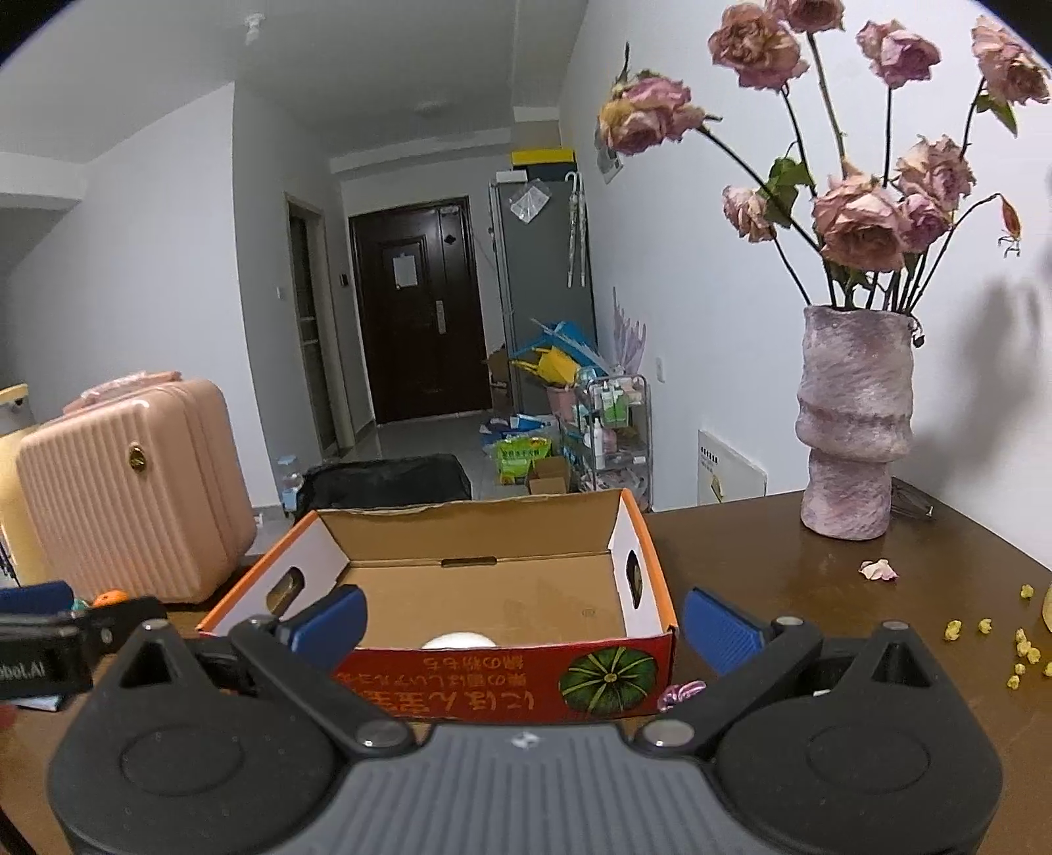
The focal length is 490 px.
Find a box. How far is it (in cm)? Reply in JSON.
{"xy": [549, 473], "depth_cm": 226.7}
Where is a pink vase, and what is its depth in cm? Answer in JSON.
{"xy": [856, 387], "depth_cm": 38.2}
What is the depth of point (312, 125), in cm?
282.9
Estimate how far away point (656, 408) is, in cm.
190.5
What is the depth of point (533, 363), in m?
2.76
